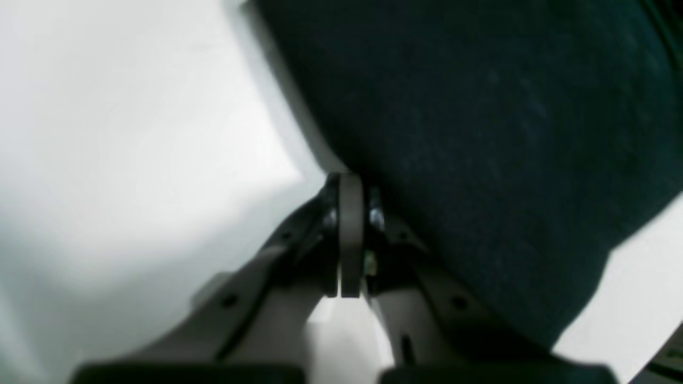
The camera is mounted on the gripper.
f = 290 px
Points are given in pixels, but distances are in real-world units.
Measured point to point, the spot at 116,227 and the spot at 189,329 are 86 millimeters apart.
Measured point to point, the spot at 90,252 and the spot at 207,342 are 98 millimeters apart.
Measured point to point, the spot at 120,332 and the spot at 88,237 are 41 millimeters apart.
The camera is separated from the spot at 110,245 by 115 millimeters.
